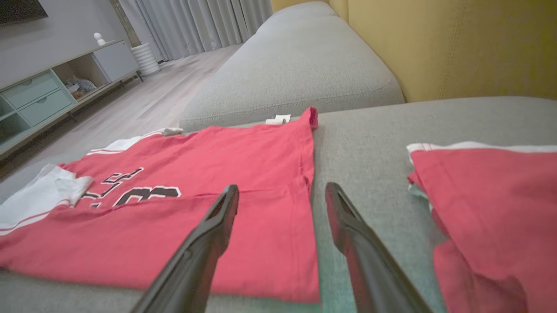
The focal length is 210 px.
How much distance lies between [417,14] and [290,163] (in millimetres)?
425

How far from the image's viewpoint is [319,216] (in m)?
0.17

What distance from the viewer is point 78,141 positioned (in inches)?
62.60

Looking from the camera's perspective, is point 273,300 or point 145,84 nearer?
point 273,300

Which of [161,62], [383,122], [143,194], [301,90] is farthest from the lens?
[161,62]

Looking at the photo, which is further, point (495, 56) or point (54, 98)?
point (54, 98)

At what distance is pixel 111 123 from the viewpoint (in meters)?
1.71

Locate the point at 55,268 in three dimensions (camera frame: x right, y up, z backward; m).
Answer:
(-0.197, -0.083, -0.180)

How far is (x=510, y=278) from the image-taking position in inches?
3.34

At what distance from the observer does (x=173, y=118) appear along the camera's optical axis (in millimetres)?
1486

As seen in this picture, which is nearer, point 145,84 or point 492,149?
point 492,149

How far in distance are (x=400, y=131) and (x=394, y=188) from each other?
96 millimetres

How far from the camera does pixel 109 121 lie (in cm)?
176.3

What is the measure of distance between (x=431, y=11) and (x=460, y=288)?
0.45 m

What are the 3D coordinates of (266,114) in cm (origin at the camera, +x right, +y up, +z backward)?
(-2.7, 13.5, -48.3)

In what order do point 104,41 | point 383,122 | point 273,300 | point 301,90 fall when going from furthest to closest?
point 104,41 > point 301,90 > point 383,122 > point 273,300

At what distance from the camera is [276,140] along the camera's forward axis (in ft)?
0.87

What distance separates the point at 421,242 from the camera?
14.3 cm

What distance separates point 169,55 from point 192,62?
881mm

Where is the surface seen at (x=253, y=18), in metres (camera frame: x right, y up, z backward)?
(-0.357, 2.218, -3.013)

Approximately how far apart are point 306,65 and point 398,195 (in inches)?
18.44

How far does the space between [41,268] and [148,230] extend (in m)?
0.10

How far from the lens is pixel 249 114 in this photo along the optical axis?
491 mm
